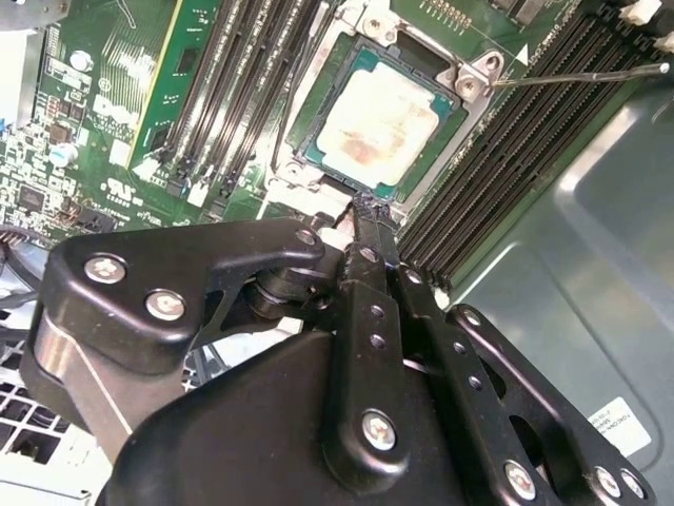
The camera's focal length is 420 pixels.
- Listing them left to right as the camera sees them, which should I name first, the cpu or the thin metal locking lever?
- The cpu.
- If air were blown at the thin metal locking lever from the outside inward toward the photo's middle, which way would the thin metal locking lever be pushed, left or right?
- Left.
